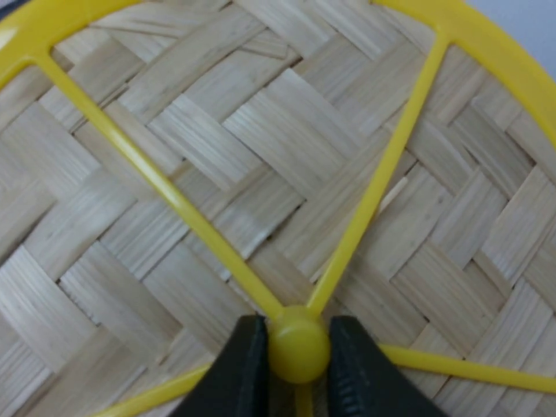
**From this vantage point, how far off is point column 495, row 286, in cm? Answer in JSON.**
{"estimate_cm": 12.9}

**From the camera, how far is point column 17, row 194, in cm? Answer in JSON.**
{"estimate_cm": 12.7}

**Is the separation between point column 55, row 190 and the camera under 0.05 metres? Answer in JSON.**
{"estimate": false}

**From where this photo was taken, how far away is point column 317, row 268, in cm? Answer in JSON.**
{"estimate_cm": 12.0}

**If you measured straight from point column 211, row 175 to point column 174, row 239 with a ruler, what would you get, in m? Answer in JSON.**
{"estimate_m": 0.018}

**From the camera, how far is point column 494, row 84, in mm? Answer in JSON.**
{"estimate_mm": 143}

